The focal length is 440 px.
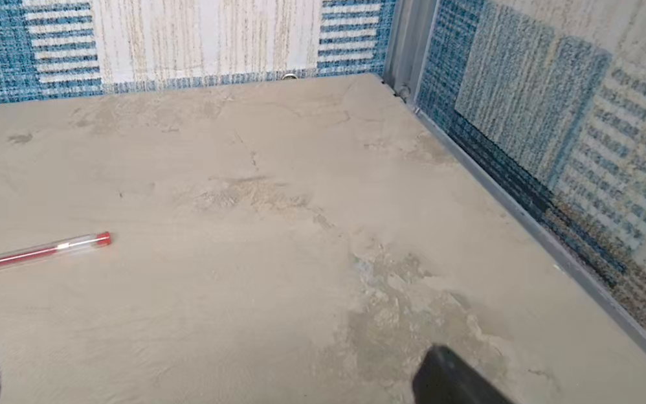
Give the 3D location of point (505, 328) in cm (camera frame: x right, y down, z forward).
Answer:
(9.2, 6.1, 28.6)

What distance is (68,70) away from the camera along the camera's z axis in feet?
1.39

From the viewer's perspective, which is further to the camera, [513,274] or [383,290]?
[513,274]

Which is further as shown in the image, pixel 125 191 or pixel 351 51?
pixel 351 51

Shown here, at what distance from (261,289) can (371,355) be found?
6.7 centimetres

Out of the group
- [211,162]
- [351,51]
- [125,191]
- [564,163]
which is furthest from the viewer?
[351,51]

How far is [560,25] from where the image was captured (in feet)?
1.21

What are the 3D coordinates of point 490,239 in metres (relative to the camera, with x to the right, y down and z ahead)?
(0.104, 0.020, 0.337)

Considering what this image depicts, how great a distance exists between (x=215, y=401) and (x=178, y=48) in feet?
1.18

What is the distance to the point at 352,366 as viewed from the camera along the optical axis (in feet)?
0.82

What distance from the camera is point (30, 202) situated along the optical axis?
0.29m

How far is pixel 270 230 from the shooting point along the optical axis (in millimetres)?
311

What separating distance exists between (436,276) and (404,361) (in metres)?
0.06

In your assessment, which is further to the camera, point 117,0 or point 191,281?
point 117,0

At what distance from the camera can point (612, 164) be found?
0.36 metres

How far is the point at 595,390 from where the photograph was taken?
0.882ft

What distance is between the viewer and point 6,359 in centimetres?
21.0

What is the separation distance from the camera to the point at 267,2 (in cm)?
46.1

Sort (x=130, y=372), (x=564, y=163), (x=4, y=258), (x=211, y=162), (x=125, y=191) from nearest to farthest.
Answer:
(x=130, y=372)
(x=4, y=258)
(x=125, y=191)
(x=211, y=162)
(x=564, y=163)

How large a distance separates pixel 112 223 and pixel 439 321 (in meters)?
0.21

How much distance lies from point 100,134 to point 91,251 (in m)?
0.14

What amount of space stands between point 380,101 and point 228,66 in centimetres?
17.1

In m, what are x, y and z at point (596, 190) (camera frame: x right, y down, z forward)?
(0.185, -0.013, 0.375)
